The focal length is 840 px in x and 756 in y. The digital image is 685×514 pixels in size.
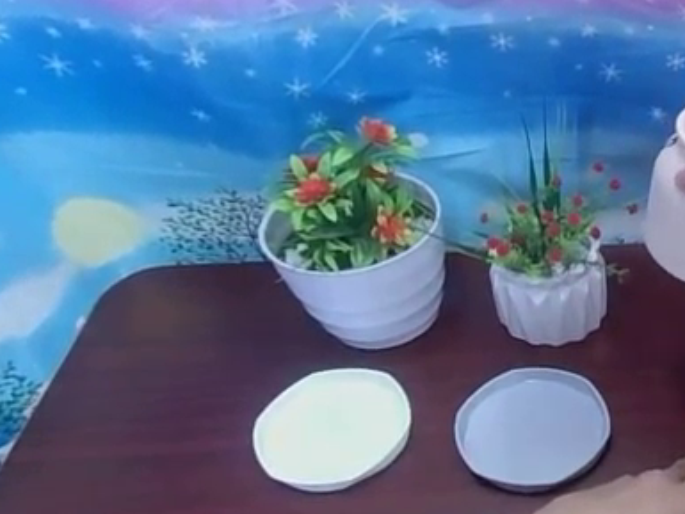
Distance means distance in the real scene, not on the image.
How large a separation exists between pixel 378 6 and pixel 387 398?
31.0cm

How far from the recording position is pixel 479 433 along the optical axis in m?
0.582

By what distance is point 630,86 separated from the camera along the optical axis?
0.621 m

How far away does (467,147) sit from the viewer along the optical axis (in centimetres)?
68.9

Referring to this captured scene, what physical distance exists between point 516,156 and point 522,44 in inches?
4.27

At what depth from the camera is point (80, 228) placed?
2.488 feet

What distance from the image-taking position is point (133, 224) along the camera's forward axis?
78.0cm

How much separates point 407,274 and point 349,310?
2.11 inches

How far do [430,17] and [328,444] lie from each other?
34.3cm

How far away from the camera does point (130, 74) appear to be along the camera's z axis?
0.647 metres

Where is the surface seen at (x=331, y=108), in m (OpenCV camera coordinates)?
(-0.007, -0.123, 0.660)

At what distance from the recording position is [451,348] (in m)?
0.665

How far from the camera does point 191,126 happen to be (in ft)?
2.232

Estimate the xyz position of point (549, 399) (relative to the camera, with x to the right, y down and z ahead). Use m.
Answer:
(0.138, 0.112, 0.578)

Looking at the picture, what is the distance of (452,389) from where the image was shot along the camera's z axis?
626 millimetres

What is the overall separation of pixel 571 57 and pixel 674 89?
0.084 meters

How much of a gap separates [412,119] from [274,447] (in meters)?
0.288

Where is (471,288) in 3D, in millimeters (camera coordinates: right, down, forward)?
(101, 29, 701)
